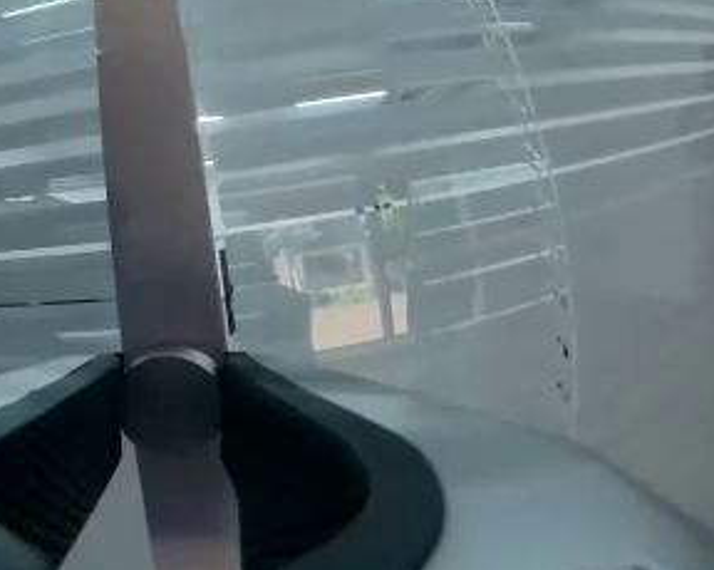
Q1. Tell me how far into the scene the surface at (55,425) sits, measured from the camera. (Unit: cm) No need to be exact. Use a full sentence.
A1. The surface at (55,425) has a depth from the camera of 6 cm.

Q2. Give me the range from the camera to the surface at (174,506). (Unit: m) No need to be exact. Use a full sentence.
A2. From the viewpoint of this photo, the surface at (174,506) is 0.11 m away.

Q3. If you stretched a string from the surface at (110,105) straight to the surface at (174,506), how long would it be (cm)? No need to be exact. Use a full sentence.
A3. The direct distance between the surface at (110,105) and the surface at (174,506) works out to 13 cm.

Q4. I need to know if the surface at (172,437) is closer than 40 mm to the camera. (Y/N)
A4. N

